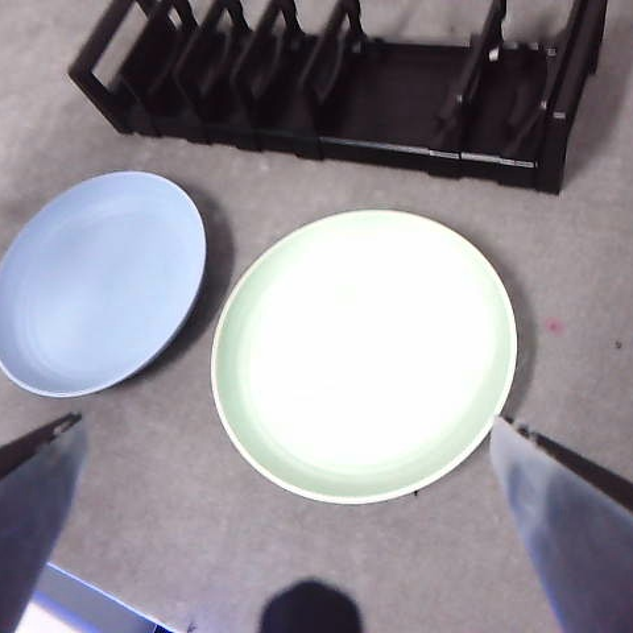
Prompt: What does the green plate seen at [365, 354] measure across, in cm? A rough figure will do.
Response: ~20 cm

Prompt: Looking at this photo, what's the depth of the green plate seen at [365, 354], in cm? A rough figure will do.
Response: ~40 cm

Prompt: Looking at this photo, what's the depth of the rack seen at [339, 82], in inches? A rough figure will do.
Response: ~19 in

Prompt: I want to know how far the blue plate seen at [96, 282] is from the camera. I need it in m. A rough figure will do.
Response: ~0.50 m

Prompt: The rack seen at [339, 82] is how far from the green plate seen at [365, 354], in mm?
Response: ~237 mm

